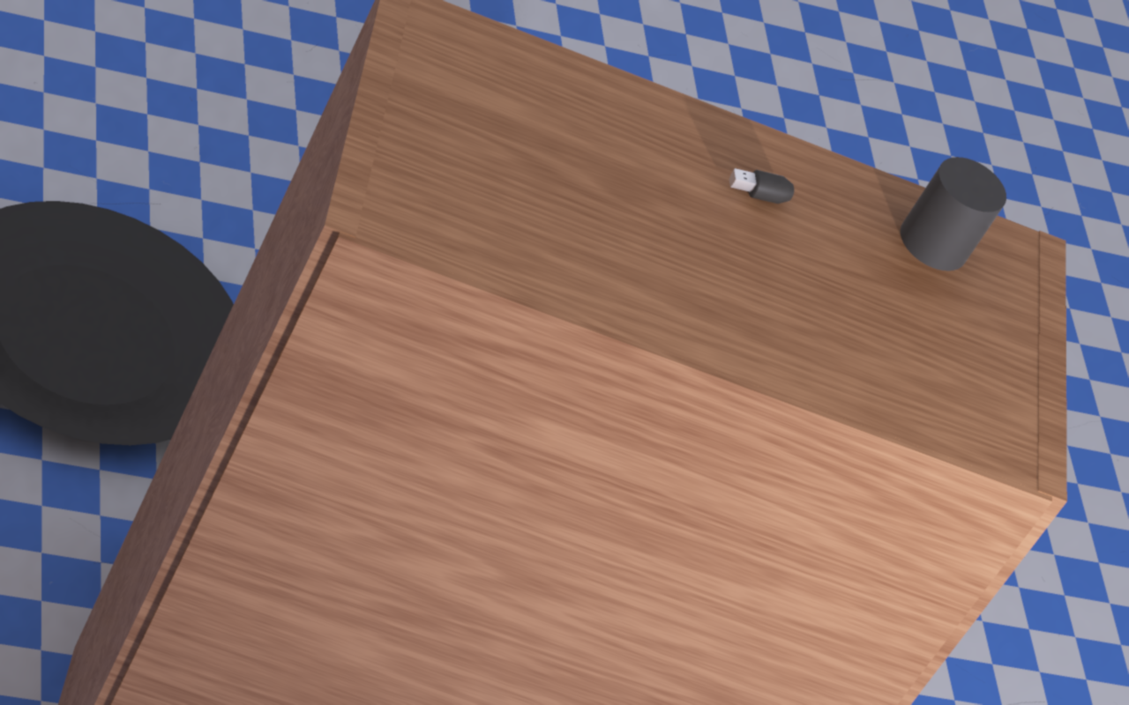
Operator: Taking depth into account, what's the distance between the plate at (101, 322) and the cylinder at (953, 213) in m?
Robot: 0.81
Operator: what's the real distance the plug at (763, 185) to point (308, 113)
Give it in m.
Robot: 0.90
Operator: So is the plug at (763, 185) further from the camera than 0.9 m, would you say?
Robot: yes
